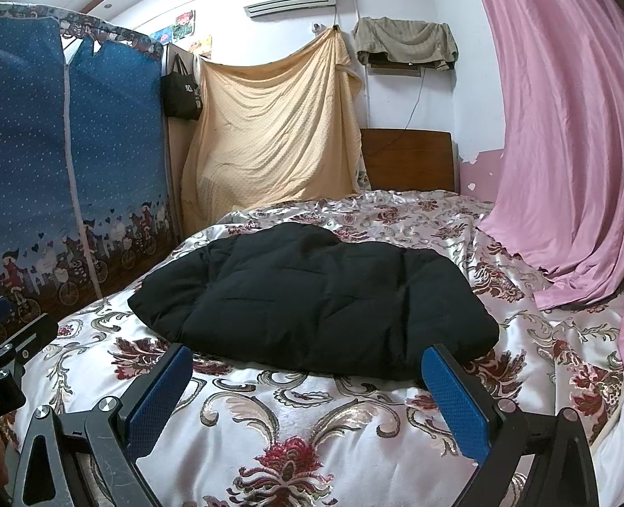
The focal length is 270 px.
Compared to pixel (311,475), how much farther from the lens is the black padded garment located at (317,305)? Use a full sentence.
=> Relative to the camera, the black padded garment located at (317,305) is deeper than pixel (311,475) by 18.1 centimeters.
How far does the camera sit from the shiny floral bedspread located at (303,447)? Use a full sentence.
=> Along the camera's viewing axis, the shiny floral bedspread located at (303,447) is 15.5 centimeters out.
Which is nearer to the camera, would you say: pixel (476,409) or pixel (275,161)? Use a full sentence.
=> Of pixel (275,161) and pixel (476,409), the one nearer the lens is pixel (476,409).
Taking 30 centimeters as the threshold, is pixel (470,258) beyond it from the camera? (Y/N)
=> Y
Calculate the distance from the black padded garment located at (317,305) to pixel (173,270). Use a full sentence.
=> The segment joining the black padded garment located at (317,305) and pixel (173,270) has a length of 25.9 centimeters.
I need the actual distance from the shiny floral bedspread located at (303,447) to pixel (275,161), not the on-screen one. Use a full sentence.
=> The shiny floral bedspread located at (303,447) and pixel (275,161) sit about 165.9 centimeters from each other.
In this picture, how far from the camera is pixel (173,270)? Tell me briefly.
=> The z-distance from the camera to pixel (173,270) is 41.7 centimeters.
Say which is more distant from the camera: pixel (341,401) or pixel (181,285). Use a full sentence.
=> Between pixel (341,401) and pixel (181,285), the more distant from the lens is pixel (181,285).
